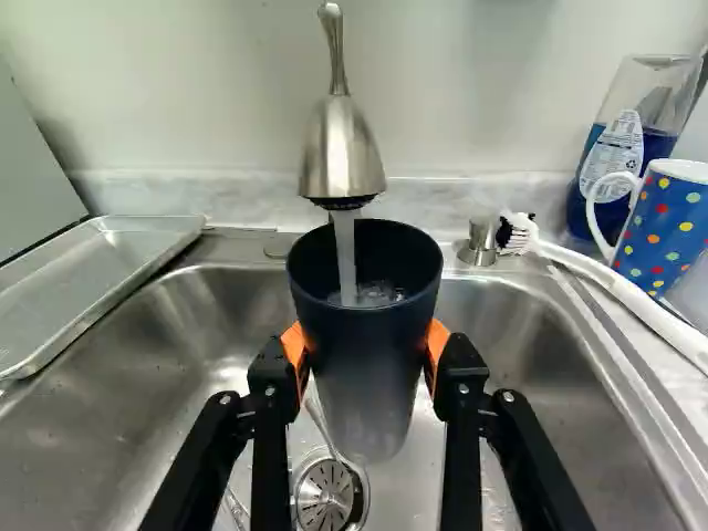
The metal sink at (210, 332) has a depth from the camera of 17.1 inches.
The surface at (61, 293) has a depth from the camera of 16.3 inches.
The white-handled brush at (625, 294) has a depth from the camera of 11.6 inches.
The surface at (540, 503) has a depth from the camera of 3.3 inches.
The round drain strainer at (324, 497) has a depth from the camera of 13.4 inches.
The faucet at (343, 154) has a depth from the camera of 5.4 inches.
